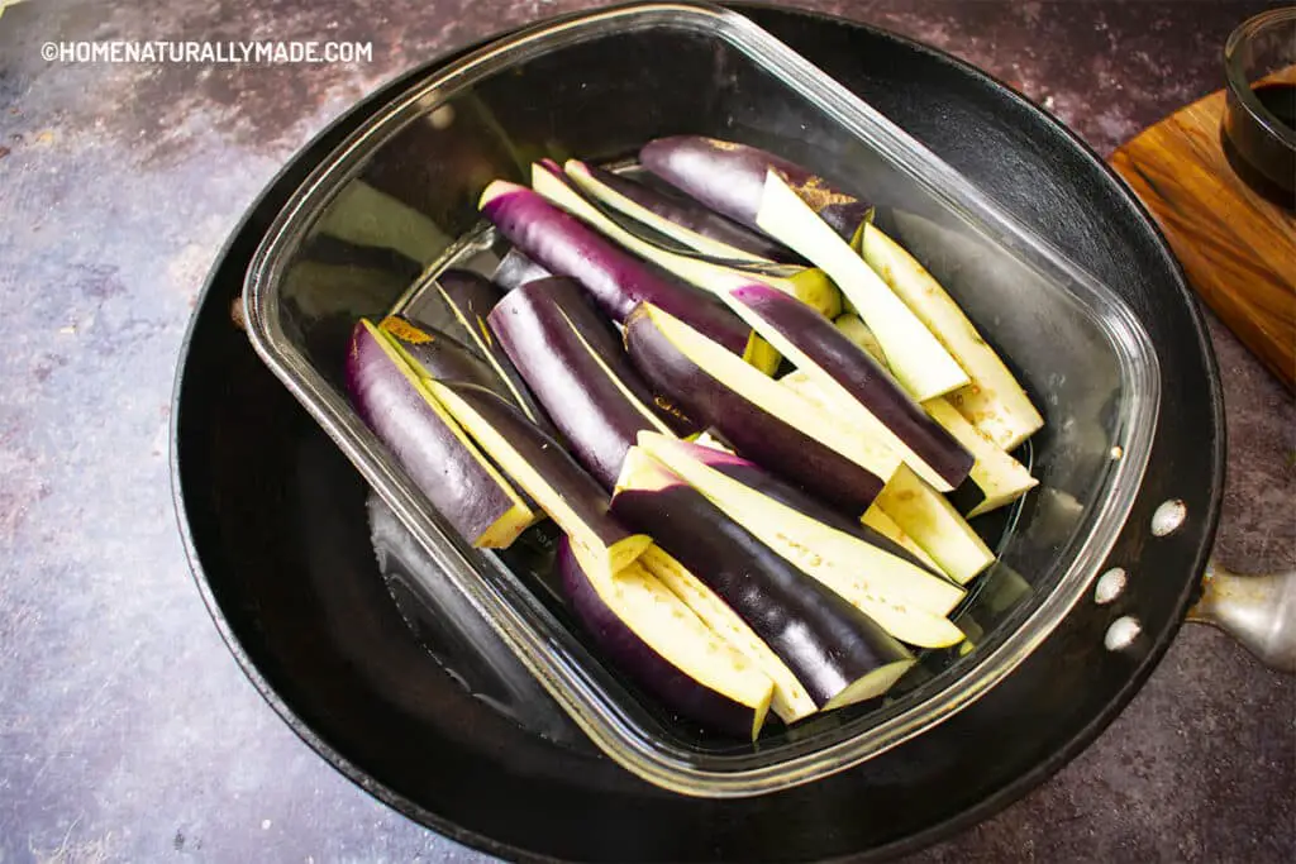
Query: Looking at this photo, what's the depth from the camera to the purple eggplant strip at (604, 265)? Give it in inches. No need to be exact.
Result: 15
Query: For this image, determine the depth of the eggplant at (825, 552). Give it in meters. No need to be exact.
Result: 0.33
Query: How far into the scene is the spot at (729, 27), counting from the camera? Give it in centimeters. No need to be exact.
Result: 39
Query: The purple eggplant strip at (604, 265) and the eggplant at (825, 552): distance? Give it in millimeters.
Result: 113
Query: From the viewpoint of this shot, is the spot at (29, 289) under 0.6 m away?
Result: yes
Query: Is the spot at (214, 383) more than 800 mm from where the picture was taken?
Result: no
